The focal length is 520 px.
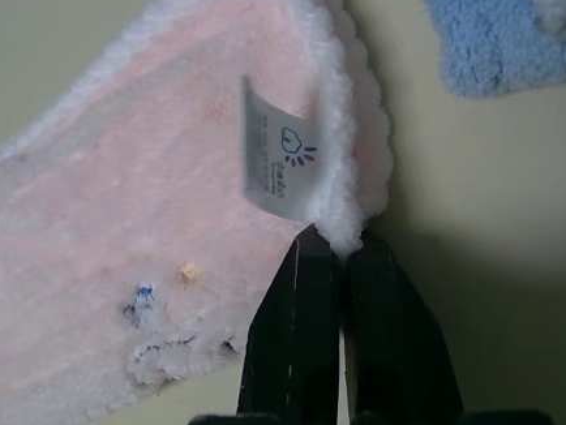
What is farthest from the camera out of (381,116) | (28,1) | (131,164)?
(28,1)

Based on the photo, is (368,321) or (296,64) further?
(296,64)

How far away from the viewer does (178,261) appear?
145 mm

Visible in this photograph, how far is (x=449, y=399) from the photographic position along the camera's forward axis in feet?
0.248

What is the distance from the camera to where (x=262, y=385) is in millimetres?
79

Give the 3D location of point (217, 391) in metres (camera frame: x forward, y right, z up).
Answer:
(0.138, -0.018, -0.048)

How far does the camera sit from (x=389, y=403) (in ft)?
0.261

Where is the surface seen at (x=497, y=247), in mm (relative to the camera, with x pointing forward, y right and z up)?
(102, 43, -7)

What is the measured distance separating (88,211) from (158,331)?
48 mm

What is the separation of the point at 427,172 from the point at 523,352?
0.134 ft

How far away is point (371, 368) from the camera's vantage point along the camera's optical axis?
81 millimetres

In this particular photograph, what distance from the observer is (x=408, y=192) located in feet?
0.372

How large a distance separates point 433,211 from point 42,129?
0.476 ft

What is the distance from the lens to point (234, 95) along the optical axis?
0.137 m

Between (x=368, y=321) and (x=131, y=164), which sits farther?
(x=131, y=164)

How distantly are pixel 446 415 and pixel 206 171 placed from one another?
3.54 inches

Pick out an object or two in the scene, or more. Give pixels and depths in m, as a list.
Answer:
- folded blue towel (496, 28): 0.088 m

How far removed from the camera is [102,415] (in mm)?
160
